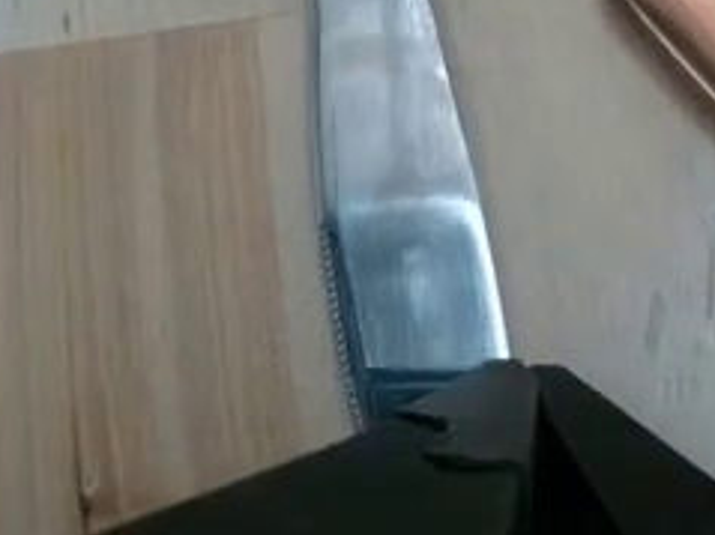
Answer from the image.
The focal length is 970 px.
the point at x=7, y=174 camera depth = 4.8 inches
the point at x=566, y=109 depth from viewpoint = 4.5 inches
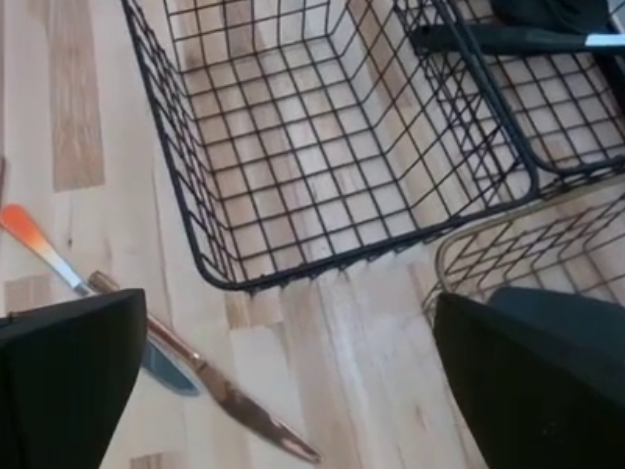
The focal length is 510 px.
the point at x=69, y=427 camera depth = 2.7 inches
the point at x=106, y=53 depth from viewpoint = 18.9 inches
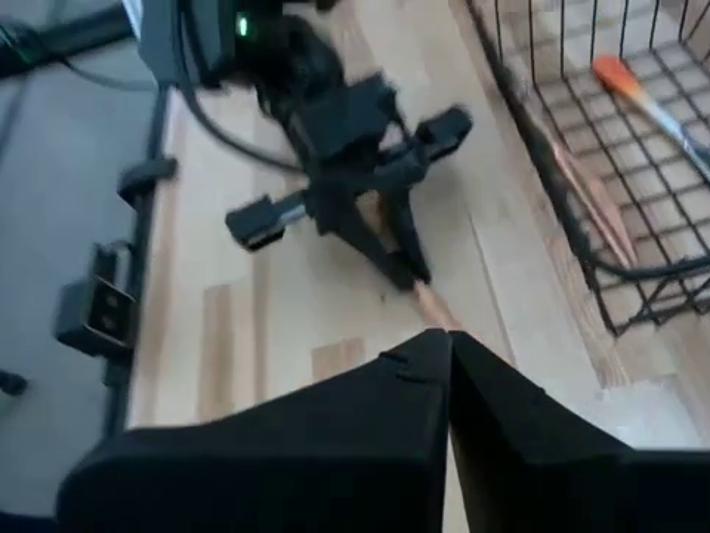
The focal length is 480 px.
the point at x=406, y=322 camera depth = 13.1 inches
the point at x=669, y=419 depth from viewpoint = 9.9 inches
